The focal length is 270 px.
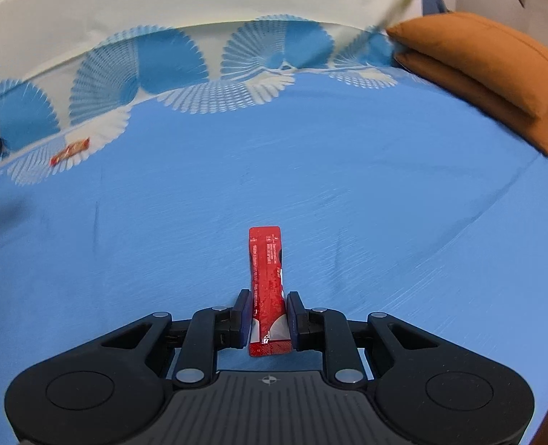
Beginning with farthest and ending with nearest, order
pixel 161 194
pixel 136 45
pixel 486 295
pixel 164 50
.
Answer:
pixel 164 50, pixel 136 45, pixel 161 194, pixel 486 295

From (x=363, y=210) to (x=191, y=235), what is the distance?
142 mm

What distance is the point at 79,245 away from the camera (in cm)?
19.6

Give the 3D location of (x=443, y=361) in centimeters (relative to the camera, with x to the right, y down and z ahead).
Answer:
(4.5, 3.6, 5.4)

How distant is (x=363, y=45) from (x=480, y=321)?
696mm

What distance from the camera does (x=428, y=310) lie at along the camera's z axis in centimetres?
15.4

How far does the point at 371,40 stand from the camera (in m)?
0.576

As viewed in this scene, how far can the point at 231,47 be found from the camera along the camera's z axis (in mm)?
448

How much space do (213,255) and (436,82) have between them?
0.745 meters

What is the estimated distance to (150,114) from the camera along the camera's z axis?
1.237ft

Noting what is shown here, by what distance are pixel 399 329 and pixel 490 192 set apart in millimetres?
285

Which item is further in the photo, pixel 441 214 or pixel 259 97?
pixel 259 97

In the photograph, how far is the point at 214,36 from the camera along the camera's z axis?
0.422 metres

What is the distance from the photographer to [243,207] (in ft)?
0.736

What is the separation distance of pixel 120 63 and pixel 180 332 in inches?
19.33

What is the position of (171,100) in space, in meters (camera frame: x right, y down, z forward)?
(-0.177, -0.214, 0.410)

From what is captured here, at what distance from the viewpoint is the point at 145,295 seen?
0.165m

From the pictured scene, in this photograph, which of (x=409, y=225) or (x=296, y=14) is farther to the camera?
(x=296, y=14)

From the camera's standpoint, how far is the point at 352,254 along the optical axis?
190 millimetres

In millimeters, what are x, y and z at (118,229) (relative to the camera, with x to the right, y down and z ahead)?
(-137, 5, 210)

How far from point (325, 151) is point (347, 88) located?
254 millimetres

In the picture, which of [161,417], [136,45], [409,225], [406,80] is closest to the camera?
[161,417]

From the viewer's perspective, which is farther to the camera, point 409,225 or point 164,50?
point 164,50
